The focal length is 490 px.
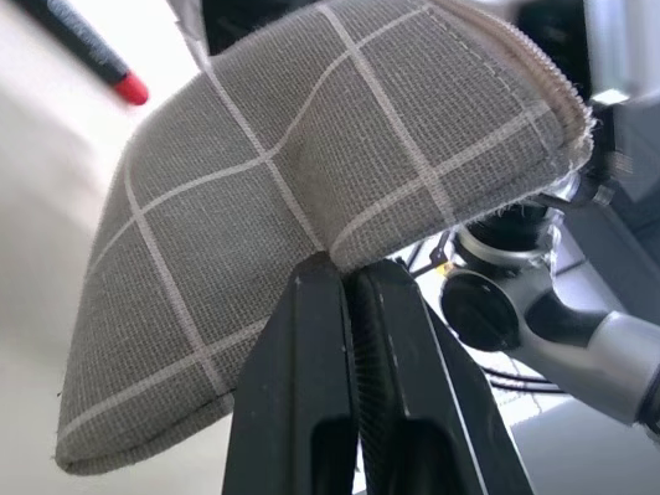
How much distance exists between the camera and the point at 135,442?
0.095m

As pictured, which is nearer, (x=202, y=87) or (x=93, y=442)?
(x=93, y=442)

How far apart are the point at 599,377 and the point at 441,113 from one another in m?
0.321

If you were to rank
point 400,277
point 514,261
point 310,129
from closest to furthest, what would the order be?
point 400,277 → point 310,129 → point 514,261

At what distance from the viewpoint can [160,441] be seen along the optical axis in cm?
9.6

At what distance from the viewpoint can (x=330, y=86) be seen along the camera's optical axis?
11.4cm

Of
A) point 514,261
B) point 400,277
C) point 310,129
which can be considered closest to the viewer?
point 400,277

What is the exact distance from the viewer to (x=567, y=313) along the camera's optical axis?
0.364m

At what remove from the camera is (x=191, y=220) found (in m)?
0.117

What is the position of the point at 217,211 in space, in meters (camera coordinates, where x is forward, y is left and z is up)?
(0.117, 0.027, 0.009)

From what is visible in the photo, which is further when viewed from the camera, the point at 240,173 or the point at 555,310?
the point at 555,310

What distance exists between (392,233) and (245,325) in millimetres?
37

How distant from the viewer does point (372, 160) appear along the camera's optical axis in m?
0.094

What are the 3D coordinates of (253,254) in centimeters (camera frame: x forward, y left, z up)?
(11.0, 1.7, -0.2)

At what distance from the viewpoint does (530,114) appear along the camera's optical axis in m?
0.086

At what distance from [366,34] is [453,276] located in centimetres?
28.1

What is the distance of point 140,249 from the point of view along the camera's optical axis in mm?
116

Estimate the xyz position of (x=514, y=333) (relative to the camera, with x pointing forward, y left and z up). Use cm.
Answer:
(37.3, -13.7, -6.4)

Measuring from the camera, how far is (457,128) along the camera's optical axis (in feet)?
0.297

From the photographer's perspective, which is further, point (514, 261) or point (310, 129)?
point (514, 261)

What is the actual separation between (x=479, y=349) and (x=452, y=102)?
1.092 ft

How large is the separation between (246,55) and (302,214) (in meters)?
0.058

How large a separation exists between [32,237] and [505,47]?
0.178 m
